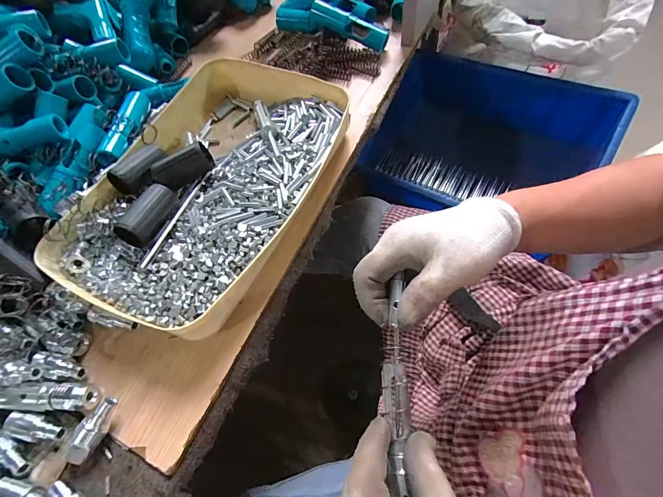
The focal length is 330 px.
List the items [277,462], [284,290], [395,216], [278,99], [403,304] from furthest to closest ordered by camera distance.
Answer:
1. [277,462]
2. [395,216]
3. [278,99]
4. [284,290]
5. [403,304]

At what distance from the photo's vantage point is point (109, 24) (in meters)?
0.47

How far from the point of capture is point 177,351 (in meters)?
0.31

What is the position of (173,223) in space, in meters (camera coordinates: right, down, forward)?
(-0.164, -0.026, 0.343)

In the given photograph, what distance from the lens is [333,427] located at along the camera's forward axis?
0.74 metres

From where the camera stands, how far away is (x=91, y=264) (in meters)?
0.34

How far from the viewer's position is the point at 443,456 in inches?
12.19

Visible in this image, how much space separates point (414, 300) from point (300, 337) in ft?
2.41

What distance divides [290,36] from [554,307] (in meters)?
0.54

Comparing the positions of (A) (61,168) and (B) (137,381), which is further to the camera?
(A) (61,168)

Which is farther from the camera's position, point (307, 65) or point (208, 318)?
point (307, 65)

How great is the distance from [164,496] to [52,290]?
0.23 m

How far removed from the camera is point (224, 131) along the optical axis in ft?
1.48

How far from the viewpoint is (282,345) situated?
0.91 m

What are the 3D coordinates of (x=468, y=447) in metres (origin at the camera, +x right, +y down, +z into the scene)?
(0.107, 0.156, 0.259)

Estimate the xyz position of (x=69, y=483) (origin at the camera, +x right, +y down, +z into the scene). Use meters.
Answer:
(-0.214, 0.191, 0.270)

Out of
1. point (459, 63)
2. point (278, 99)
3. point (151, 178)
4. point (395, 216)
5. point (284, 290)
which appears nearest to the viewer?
point (284, 290)

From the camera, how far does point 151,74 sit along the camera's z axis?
52.3 cm

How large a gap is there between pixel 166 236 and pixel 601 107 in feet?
2.30

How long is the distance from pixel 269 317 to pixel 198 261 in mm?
87

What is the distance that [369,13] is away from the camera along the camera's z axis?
501 mm

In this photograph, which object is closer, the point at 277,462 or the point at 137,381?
the point at 137,381

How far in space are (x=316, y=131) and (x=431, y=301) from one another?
251 mm
